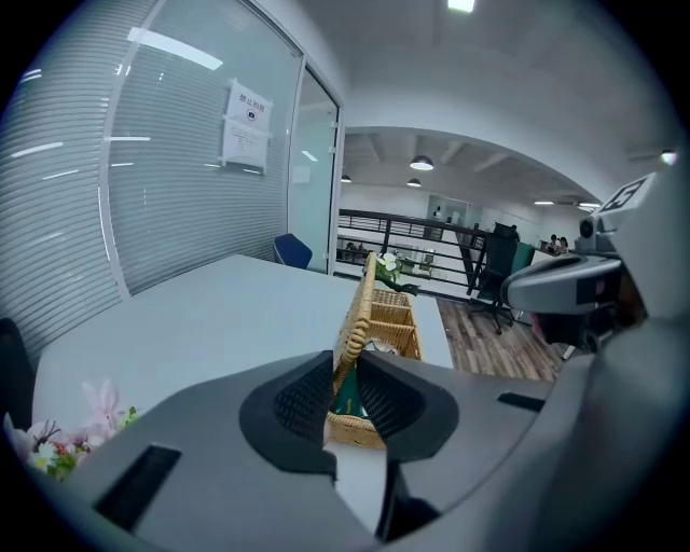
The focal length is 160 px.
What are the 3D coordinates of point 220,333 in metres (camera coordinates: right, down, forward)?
(-0.290, 0.143, 0.317)

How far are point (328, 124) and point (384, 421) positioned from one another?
8.227ft

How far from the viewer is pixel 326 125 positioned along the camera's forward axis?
5.346ft

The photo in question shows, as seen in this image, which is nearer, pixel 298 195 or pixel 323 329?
pixel 323 329

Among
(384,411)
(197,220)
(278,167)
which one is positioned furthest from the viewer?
(278,167)

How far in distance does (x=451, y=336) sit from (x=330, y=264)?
1.782m

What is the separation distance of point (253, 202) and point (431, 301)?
1084 mm

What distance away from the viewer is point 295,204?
2.014m

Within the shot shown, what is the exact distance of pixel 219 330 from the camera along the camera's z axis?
0.324 m

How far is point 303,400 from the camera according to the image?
2.72 inches

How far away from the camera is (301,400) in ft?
0.221

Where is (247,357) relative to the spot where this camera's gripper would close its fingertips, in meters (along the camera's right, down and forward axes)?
(-0.200, 0.115, 0.166)

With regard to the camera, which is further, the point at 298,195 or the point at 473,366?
the point at 298,195

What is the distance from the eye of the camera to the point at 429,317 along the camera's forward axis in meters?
0.445

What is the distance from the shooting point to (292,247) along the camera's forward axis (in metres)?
1.103

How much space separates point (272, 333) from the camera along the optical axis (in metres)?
0.346

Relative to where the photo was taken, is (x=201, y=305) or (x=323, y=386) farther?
(x=201, y=305)

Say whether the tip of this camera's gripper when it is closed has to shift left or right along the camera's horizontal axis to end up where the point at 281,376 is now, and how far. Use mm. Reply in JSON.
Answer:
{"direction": "left", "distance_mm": 36}

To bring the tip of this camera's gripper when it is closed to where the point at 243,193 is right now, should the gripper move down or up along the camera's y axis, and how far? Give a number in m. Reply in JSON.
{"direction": "up", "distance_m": 0.514}

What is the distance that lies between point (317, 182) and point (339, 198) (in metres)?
0.351

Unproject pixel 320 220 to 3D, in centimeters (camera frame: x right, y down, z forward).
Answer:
(-31.0, -70.7, 211.5)

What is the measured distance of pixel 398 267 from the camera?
1.542 feet

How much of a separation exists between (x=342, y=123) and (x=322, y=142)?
15.36 inches

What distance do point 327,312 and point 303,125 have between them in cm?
235.6

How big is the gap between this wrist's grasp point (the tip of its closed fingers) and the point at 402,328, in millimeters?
205

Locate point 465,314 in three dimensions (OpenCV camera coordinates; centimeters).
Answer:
(152.1, 51.8, 173.8)

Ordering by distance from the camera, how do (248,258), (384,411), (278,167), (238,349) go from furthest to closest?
(278,167), (248,258), (238,349), (384,411)
